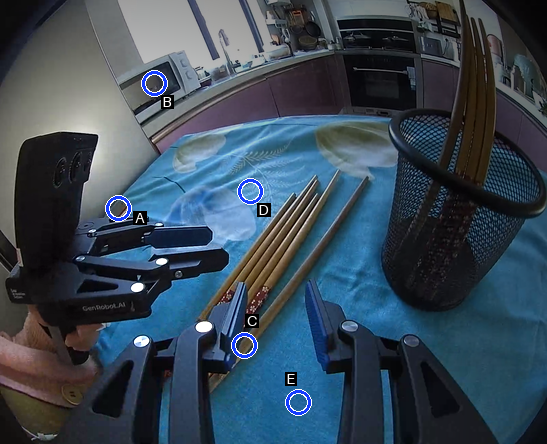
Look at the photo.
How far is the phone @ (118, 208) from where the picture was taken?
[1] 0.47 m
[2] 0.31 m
2
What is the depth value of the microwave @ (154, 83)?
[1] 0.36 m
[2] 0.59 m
2
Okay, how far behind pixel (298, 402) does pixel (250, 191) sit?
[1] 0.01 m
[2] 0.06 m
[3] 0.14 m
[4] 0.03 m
3
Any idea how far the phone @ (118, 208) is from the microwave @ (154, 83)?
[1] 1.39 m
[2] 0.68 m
2
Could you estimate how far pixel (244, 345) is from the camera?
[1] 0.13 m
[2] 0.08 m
1
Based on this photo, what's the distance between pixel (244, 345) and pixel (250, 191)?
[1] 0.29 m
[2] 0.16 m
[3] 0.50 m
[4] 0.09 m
2
